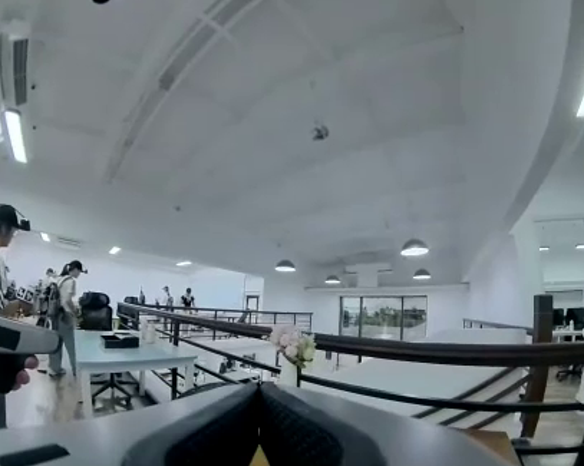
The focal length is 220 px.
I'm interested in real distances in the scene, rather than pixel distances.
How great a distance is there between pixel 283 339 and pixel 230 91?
275.9 cm

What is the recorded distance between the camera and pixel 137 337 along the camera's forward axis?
1.217m

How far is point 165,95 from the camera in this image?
2.042m

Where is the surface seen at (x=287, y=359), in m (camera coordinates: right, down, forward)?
(-0.007, 0.470, 0.727)

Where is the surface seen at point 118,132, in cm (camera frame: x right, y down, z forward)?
(-227.7, -149.4, 238.3)

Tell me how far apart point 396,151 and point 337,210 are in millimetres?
1770

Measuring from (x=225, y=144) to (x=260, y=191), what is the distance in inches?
50.06

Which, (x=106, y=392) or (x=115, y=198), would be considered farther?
(x=115, y=198)

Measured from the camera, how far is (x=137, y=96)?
1.996m

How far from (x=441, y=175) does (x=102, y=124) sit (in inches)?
202.70

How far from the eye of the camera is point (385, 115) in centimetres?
270.7

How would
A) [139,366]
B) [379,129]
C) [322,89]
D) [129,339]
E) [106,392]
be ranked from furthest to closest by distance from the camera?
[379,129], [322,89], [106,392], [129,339], [139,366]

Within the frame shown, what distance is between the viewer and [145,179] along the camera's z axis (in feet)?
11.866

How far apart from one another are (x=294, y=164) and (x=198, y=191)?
1.972 metres

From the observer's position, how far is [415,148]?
311.2 centimetres

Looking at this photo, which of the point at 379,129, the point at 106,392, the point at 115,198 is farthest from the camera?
the point at 115,198

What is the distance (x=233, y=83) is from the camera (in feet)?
7.568

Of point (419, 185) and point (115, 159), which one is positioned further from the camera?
point (419, 185)

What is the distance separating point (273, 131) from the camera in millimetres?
3003

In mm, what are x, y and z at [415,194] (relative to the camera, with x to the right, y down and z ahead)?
(2321, -784, 3977)

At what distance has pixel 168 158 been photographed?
10.630 ft

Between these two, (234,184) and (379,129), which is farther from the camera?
(234,184)

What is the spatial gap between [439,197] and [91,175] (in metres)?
6.434
